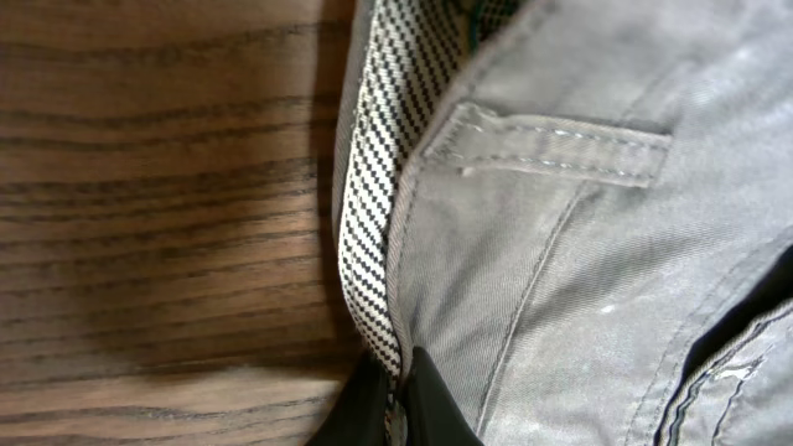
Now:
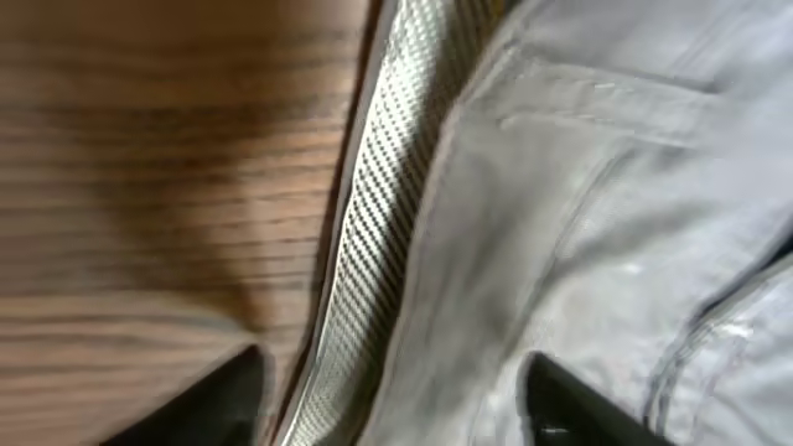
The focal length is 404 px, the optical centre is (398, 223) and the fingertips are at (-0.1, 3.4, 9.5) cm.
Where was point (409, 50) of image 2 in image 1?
[380, 118]
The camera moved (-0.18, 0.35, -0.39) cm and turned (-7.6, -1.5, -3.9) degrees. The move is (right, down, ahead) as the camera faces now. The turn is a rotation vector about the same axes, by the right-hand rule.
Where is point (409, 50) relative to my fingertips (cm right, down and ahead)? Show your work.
Same point in image 1: (380, 118)
Lens distortion: small, but the shift is too small to rely on once the turn is undone
Depth ≈ 8.0 cm
Right of the camera = (x − centre x) × depth / focal length = (409 − 398) × 8.0 / 404 = 0.2 cm
Down from the camera = (y − centre y) × depth / focal length = (50 − 223) × 8.0 / 404 = -3.4 cm
From the fingertips = (right, down, depth) − fingertips = (0.2, -3.4, 8.0) − (-0.1, 3.4, 9.5) = (0.3, -6.8, -1.5) cm
Between the fingers? no
